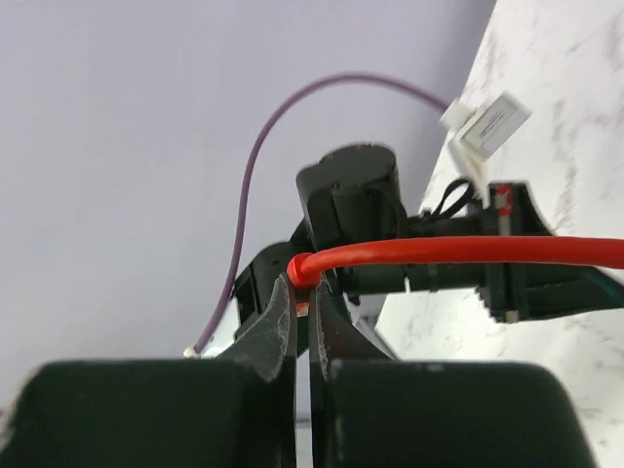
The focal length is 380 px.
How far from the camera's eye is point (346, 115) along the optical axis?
66.7 cm

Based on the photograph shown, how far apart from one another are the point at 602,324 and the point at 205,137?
582 millimetres

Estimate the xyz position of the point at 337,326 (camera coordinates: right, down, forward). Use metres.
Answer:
(0.007, 0.023, 0.097)

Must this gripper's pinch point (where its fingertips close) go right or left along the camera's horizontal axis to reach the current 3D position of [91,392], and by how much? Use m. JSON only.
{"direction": "left", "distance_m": 0.017}

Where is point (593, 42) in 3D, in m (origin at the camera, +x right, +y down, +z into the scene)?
(0.348, -0.236, 0.464)

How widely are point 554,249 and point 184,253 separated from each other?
646 millimetres

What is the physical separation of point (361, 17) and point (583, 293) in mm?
532

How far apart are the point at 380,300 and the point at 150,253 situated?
0.482 m

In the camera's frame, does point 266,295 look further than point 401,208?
Yes

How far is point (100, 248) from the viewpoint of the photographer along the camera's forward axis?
62.9cm

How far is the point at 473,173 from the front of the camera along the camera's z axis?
10.37 inches

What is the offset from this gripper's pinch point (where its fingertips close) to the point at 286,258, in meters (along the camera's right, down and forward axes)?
(-0.017, -0.002, 0.155)

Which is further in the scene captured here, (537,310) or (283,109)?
(283,109)

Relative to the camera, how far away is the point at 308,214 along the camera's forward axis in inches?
9.96

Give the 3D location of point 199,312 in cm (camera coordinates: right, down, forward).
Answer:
(-21.2, 14.9, 72.9)

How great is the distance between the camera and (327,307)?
0.364 ft

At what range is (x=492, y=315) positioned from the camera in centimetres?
26.6

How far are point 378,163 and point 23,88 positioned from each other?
1.753ft

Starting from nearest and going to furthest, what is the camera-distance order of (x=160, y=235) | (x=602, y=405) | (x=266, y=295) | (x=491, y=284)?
(x=491, y=284) < (x=266, y=295) < (x=602, y=405) < (x=160, y=235)

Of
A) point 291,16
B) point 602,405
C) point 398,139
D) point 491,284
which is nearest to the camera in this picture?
point 491,284

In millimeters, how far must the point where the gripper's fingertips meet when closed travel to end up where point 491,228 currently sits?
168

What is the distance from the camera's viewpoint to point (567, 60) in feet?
1.607

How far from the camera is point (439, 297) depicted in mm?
639

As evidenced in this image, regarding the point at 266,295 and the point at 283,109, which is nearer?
the point at 266,295

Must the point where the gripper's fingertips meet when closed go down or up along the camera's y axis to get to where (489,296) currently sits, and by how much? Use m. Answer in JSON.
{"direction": "down", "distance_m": 0.022}

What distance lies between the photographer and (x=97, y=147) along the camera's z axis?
0.570m

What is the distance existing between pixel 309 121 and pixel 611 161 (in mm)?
423
